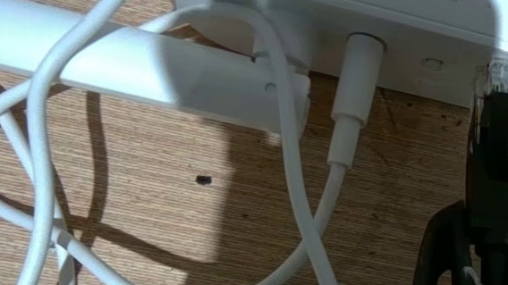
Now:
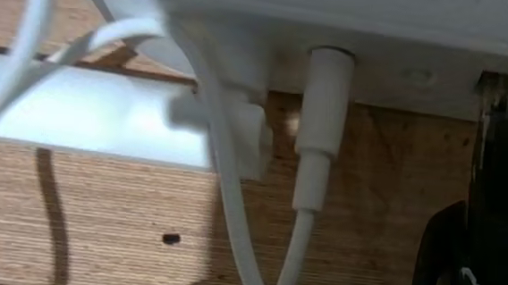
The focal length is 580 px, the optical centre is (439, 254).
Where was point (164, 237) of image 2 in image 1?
[197, 178]
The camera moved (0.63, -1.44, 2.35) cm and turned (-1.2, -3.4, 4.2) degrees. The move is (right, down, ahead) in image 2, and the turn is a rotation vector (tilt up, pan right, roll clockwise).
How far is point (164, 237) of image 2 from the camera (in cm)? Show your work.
Same point in image 1: (197, 178)
Lens distortion: small
Corrected for the turn = (197, 178) rotated by (1.2, 3.4, -4.2) degrees = (231, 184)
Parallax in x = 231 − 164 = 67 px
Pixels from centre = 231 − 439 = -208 px
Depth = (focal length × move right − pixels from centre × move ahead) / parallax = (580 × 0.63 − (-208) × 2.35) / 67 = (365.4 − (-488.8)) / 67 = 854.2 / 67 = 12.7 cm
